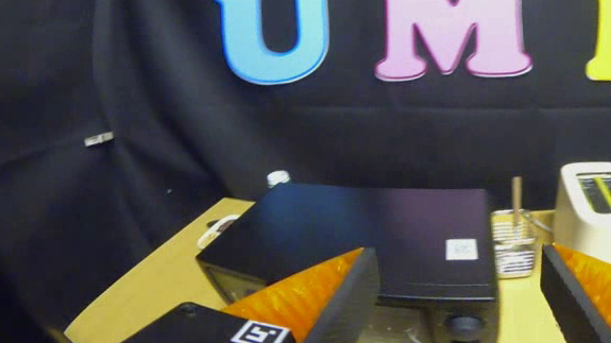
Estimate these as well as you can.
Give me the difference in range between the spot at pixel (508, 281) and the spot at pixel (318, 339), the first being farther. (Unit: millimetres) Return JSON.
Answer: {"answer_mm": 375}
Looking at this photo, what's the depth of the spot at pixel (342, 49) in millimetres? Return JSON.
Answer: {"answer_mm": 811}
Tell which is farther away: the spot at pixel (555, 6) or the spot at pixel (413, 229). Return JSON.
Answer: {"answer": "spot at pixel (555, 6)"}
